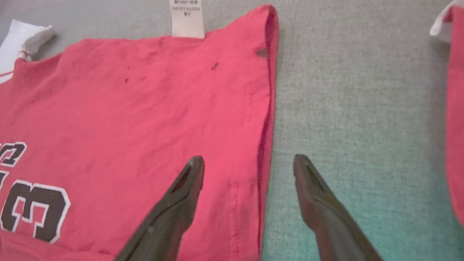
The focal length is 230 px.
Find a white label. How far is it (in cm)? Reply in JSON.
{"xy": [186, 14], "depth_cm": 18.2}
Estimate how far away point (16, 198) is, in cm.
18.0
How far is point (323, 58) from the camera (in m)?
0.156
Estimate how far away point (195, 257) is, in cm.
12.5
